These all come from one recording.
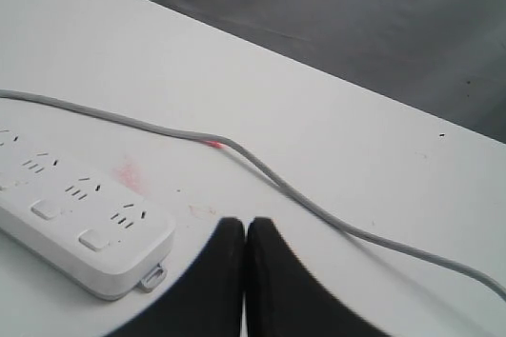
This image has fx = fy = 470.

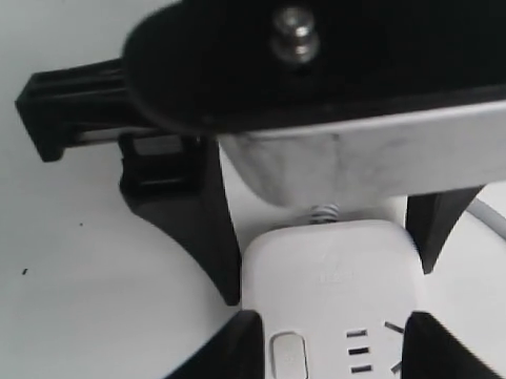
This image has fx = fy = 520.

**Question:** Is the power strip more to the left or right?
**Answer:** right

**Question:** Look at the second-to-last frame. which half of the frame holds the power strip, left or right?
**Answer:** left

